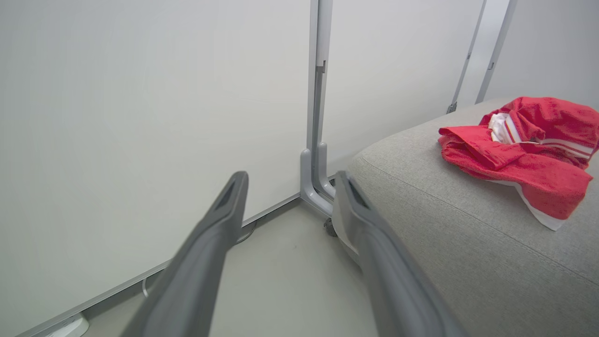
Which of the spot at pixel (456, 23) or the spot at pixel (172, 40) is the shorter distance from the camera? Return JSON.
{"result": "spot at pixel (172, 40)"}

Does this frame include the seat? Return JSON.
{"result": true}

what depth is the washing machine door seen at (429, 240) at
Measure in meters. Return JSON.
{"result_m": null}

